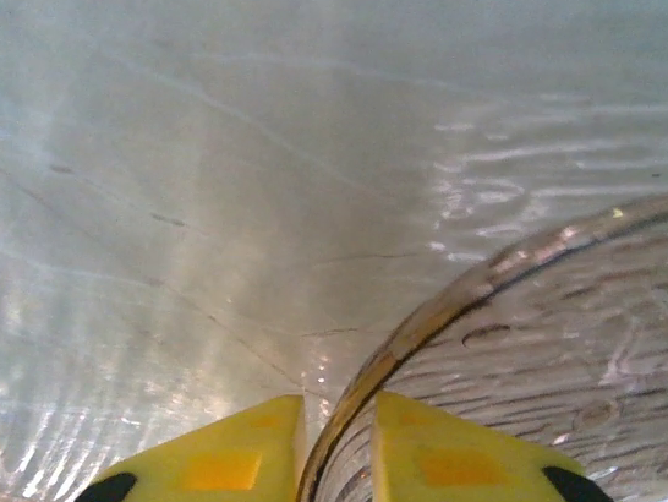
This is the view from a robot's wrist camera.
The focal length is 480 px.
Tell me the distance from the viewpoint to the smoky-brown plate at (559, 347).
9.6 cm.
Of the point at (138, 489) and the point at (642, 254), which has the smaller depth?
The point at (138, 489).
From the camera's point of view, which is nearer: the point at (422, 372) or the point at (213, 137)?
The point at (213, 137).
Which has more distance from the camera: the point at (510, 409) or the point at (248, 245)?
The point at (510, 409).
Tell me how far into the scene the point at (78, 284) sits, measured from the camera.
7.6 cm.
